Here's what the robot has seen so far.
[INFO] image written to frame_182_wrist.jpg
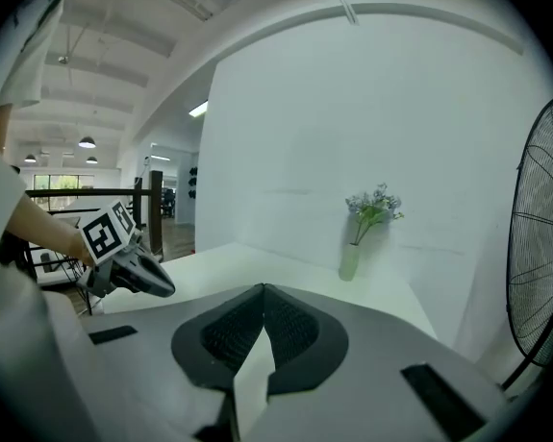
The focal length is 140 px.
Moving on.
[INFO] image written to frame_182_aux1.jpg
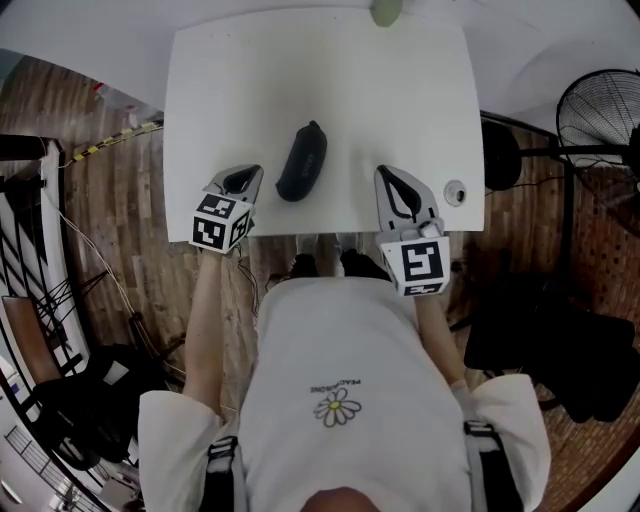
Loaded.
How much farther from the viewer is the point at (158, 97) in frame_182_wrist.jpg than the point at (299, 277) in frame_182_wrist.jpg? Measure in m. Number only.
0.892

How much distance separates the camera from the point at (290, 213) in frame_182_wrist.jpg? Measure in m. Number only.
0.607

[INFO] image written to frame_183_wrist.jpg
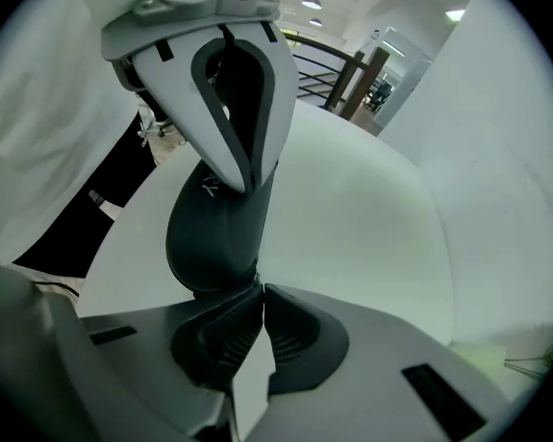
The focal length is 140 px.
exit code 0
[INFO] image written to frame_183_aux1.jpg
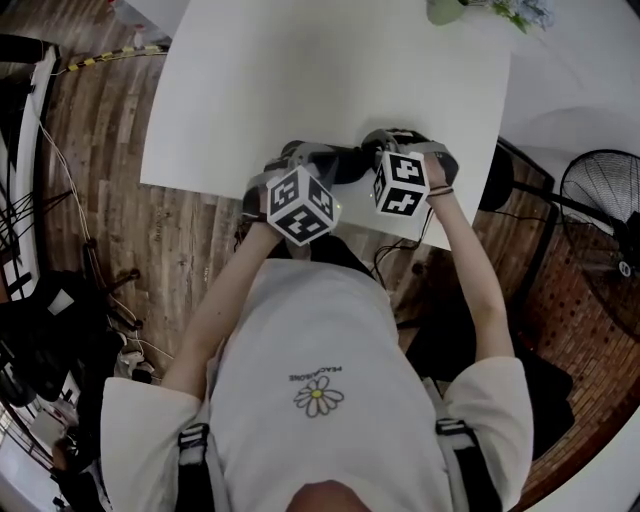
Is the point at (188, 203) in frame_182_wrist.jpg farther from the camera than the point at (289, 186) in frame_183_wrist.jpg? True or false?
True

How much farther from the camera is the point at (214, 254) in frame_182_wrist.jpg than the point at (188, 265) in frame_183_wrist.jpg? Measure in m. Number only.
0.512

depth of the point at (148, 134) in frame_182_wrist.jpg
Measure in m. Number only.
2.126

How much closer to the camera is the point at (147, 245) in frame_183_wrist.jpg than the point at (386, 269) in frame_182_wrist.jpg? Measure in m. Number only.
0.337

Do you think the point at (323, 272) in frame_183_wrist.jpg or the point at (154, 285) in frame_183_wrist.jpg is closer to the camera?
point at (154, 285) in frame_183_wrist.jpg

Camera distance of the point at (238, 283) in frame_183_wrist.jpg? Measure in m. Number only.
0.106

